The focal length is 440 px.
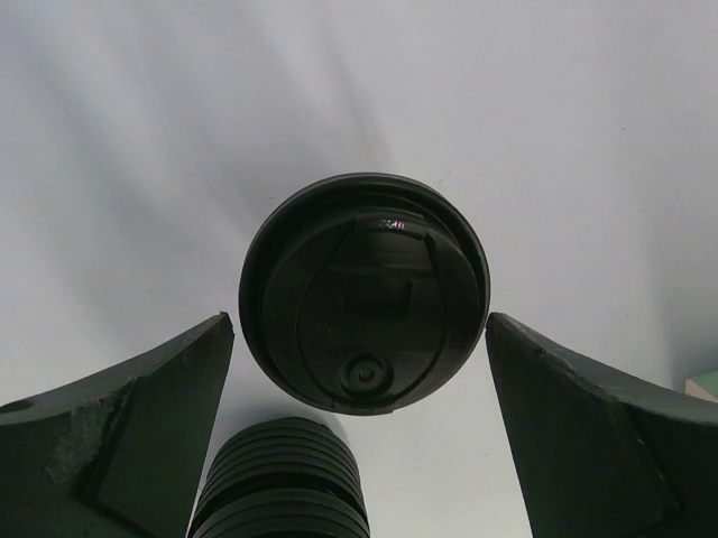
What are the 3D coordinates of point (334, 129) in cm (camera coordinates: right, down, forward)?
(-1.4, -7.1, 21.7)

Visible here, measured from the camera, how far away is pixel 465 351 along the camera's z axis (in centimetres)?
15.2

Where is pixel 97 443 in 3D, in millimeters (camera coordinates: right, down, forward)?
(-45, 29, 74)

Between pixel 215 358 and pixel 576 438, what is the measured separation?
99mm

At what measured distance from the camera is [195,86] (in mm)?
203

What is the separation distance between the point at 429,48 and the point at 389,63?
0.021 meters

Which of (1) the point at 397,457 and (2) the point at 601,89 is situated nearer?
(2) the point at 601,89

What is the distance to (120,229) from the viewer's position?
0.709 feet

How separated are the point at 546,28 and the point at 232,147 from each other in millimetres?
167

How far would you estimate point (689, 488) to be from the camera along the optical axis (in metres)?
0.059

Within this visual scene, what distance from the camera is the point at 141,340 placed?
0.769 feet

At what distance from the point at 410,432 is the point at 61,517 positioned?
0.760ft

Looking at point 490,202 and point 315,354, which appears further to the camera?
point 490,202

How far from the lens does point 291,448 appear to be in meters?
0.224

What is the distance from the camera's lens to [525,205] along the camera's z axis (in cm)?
24.4

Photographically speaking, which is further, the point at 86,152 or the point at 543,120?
the point at 543,120

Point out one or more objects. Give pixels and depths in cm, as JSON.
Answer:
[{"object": "round black lid", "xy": [365, 294], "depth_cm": 13.7}]

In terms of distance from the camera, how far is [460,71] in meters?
0.218
